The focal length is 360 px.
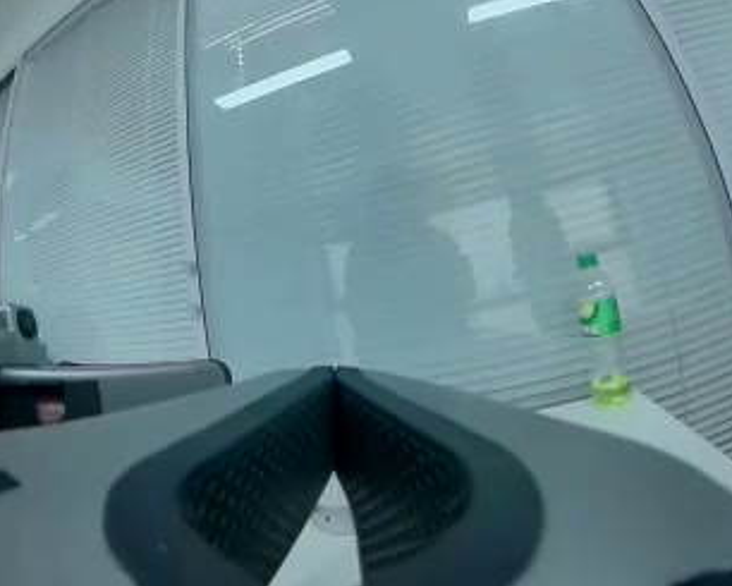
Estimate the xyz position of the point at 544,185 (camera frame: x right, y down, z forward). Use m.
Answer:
(0.321, -0.178, 0.590)

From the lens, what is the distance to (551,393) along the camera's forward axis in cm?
61.9

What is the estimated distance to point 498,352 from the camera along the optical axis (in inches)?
25.09

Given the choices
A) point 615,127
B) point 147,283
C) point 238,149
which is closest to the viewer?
point 615,127

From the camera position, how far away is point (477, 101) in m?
0.603

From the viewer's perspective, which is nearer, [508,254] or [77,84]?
[508,254]

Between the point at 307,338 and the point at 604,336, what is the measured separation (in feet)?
1.687

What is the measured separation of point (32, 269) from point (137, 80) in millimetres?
773

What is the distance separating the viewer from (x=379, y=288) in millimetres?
679

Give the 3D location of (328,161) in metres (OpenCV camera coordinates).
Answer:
(-0.074, -0.262, 0.685)

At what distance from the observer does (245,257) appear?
743 millimetres

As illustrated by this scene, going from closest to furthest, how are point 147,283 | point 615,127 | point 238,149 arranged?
point 615,127 < point 238,149 < point 147,283

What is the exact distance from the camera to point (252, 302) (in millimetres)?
745

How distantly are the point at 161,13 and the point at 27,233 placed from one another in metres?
0.928

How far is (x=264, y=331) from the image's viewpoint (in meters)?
0.741

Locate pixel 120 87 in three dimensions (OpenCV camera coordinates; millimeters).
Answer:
(-760, -594, 837)

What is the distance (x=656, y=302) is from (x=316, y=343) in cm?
62.5

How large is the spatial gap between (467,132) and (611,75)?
0.309 m

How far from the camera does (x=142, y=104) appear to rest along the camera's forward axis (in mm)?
811

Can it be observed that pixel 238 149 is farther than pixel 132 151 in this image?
No

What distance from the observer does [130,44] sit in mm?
828

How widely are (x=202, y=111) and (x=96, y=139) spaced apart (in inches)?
17.37

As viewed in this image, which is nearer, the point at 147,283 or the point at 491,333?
the point at 491,333
